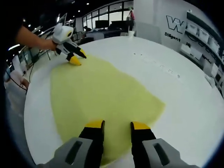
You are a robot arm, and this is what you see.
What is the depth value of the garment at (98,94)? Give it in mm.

Approximately 159 mm.

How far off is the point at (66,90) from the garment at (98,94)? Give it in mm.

It comes to 95 mm.

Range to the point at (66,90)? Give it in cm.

Roughly 16.8 cm from the viewpoint.

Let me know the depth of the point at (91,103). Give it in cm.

Estimated at 14.3 cm.

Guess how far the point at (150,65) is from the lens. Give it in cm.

25.9 cm.

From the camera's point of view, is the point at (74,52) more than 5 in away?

Yes

